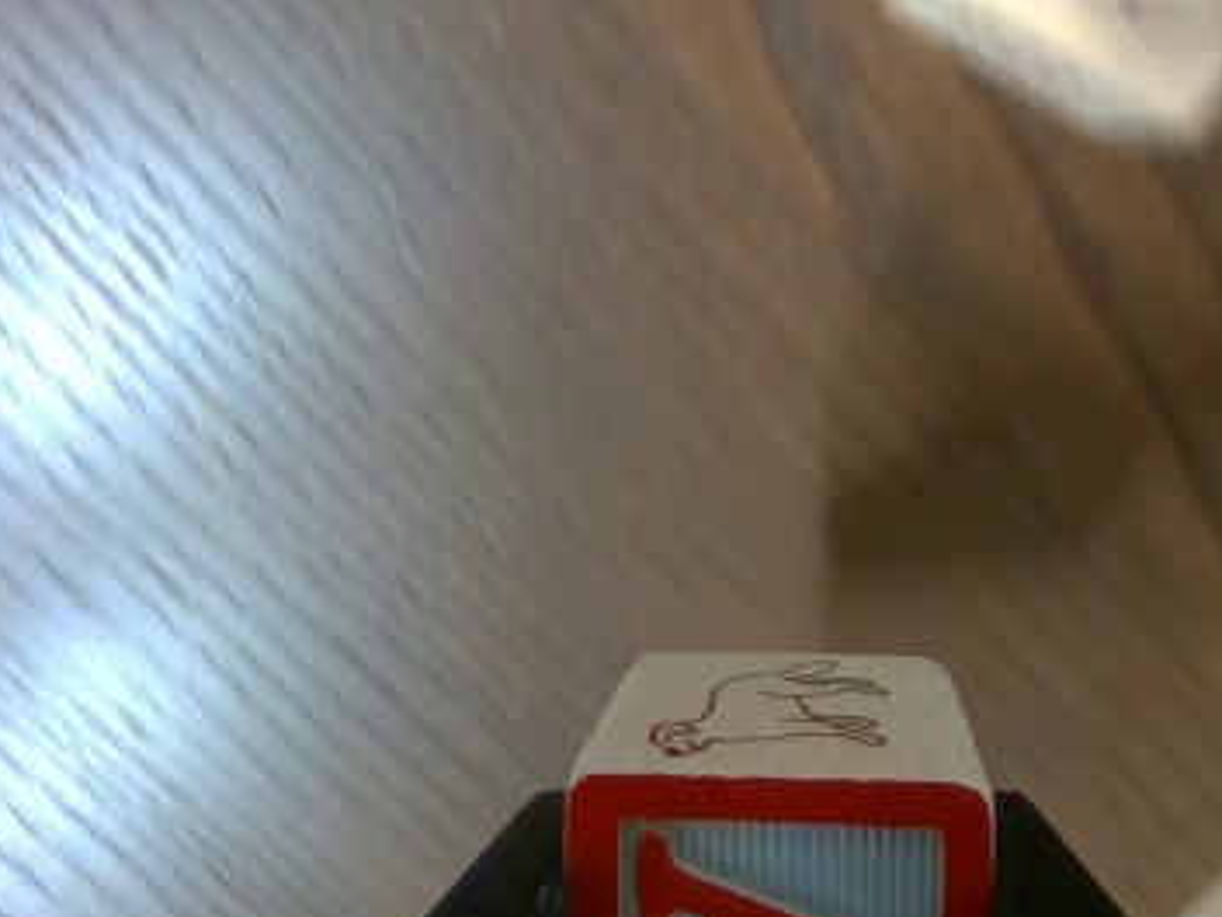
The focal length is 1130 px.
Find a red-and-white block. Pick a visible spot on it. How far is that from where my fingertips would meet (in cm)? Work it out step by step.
Where the fingertips would meet: at (754, 856), depth ≈ 9.5 cm
Red-and-white block: at (782, 807), depth ≈ 7.6 cm
Forward = object depth - fingertip depth = 7.6 - 9.5 = -1.9 cm
Right of the fingertips ≈ 0.2 cm
Down from the fingertips ≈ -1.0 cm
Straight-line distance = √(forward² + right² + down²) = √((-1.9)² + 0.2² + (-1.0)²) = 2.2 cm
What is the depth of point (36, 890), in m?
0.149
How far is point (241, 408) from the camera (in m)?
0.133
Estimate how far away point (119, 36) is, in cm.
12.2
